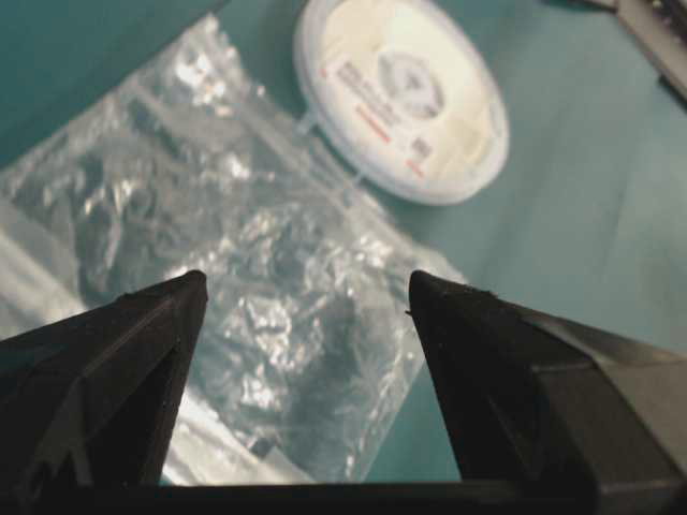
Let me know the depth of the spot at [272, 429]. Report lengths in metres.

About 0.322 m from the camera.

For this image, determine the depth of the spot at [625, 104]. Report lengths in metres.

0.625 m, roughly.

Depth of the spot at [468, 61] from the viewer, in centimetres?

51.0 cm, roughly.

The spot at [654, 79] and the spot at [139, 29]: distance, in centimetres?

Straight line: 52.4 cm.

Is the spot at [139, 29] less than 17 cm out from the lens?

no

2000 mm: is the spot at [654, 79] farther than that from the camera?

no

